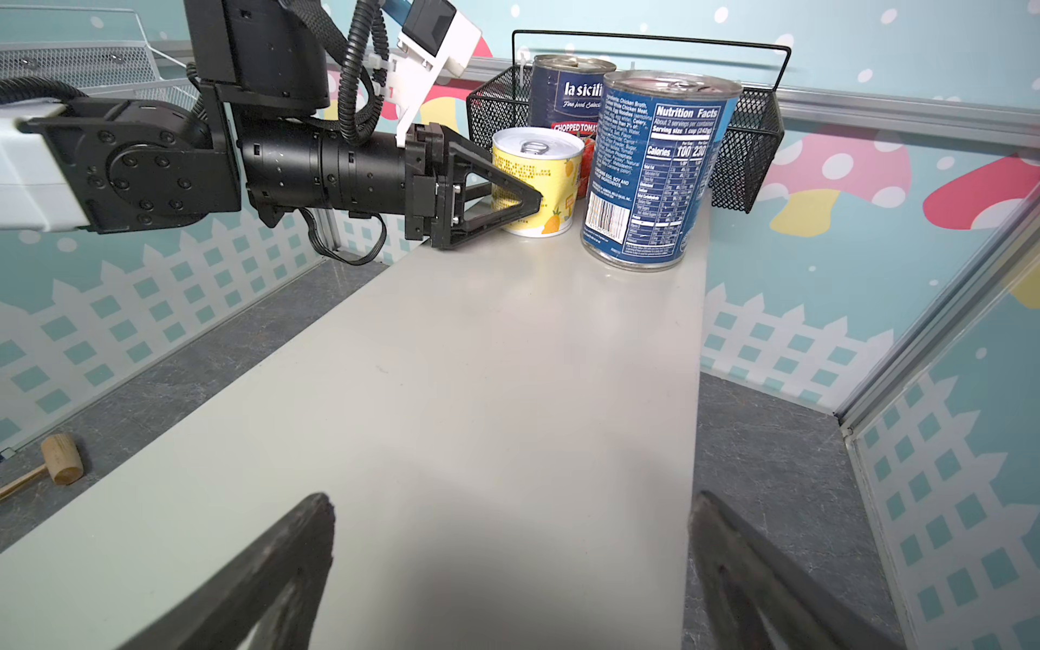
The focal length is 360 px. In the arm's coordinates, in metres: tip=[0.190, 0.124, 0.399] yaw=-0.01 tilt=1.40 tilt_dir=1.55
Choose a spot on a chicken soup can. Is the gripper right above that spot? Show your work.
Chicken soup can: at (666, 114)
Where the gripper would land: (501, 587)
Gap right in the image ~ 0.090 m
Gap up in the image ~ 0.186 m
Image right, in the arm's axes = (cos(yaw), sin(yaw)) = (cos(-0.01), sin(-0.01)) = (1.000, -0.010)
Image up, in the arm's axes = (-sin(yaw), cos(yaw)) = (0.010, 1.000)
Move = gap right * image right + gap up * image up = 0.090 * (1.000, -0.010) + 0.186 * (0.010, 1.000) = (0.092, 0.185) m
Goal = tip + move = (0.190, 0.124) + (0.092, 0.185) = (0.282, 0.309) m
Distance to move = sqrt(0.092**2 + 0.185**2) = 0.207 m
Lined up (within 0.02 m)? 0.207 >= 0.02, so no
